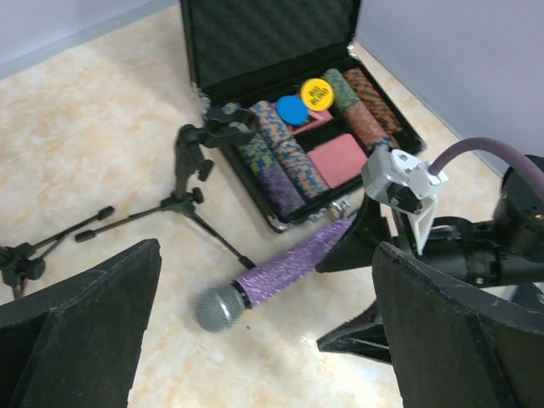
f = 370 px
Question: Does the clip located at (194, 161) or the purple microphone located at (283, 270) sit farther from the camera?
Answer: The purple microphone is farther.

Question: Work out which of point (412, 84) and point (196, 184) is closer to the camera.
Answer: The nearer one is point (196, 184).

Question: How far away from the viewer does point (316, 261) sit? Answer in millimetres. Roughly is fine.
Answer: Close to 469 mm.

Question: please estimate depth for point (96, 235)
Answer in millimetres. Roughly is fine.
Answer: 434 mm from the camera.

Question: Estimate how far from the lens point (469, 74) is. Answer in millimetres. Roughly is fine.
Answer: Maybe 664 mm.

Question: Give the depth of point (9, 237) relative to the camera. Answer in millimetres. Roughly is fine.
Answer: I'd estimate 408 mm.

Question: How far does point (470, 251) lie from the point of view of this shot? Answer in millimetres. Roughly is fine.
Answer: Roughly 286 mm from the viewpoint.

